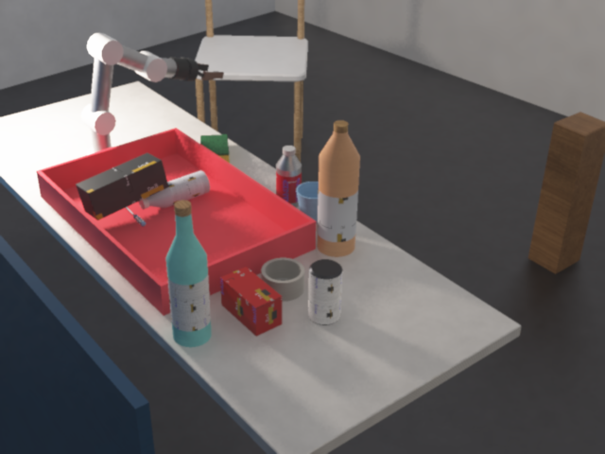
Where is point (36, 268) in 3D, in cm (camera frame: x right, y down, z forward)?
(-91.6, 14.2, 289.2)

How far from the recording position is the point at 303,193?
6.665 feet

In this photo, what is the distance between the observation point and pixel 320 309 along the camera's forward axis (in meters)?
1.669

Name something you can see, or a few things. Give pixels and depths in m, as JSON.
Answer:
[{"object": "bottle", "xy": [179, 191], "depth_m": 2.044}]

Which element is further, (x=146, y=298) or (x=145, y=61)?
(x=145, y=61)

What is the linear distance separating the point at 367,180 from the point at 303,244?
62.62 inches

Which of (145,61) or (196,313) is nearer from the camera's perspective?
(196,313)

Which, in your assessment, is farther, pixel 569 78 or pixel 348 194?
pixel 569 78

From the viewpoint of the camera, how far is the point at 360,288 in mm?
1802

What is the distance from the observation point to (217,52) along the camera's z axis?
336.8 cm

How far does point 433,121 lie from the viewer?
12.866ft

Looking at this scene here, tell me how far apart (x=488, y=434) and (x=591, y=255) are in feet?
3.318

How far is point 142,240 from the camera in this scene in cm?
193.9

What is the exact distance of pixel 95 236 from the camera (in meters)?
1.877

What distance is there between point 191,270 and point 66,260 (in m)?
1.528

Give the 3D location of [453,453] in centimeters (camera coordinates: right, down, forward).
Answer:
(39.7, 59.6, 221.3)

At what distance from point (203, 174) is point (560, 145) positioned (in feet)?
4.079

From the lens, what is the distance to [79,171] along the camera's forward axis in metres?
2.135
